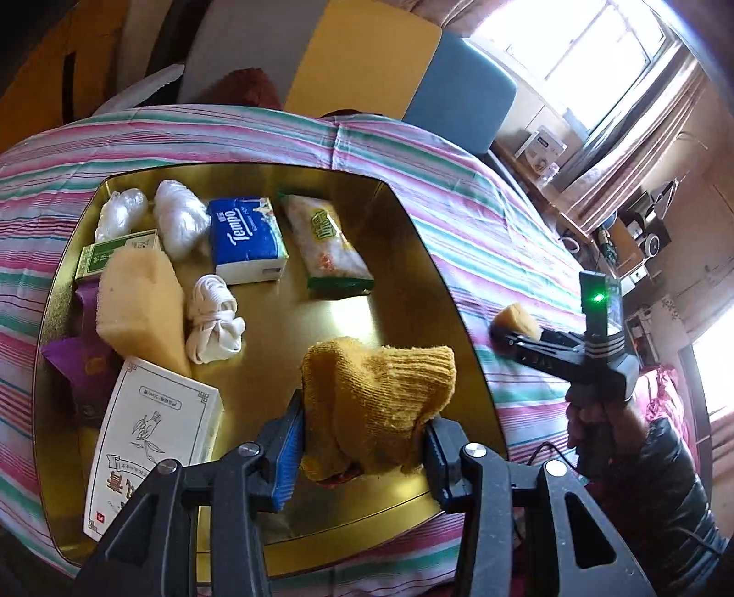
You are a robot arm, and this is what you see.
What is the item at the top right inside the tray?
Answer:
It is a clear plastic packet with green at its ends.
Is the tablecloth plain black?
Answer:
No, the tablecloth is striped in pink, green, white and other colours.
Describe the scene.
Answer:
A gripper holds a yellow knitted item above a shiny gold tray of assorted small goods on a covered table. To the right, a person's hand holds another black gripper near a yellowish object. A cushioned backrest and bright windows are in the background.
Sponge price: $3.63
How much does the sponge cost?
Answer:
$3.63
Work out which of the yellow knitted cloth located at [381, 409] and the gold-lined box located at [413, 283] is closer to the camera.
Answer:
the yellow knitted cloth
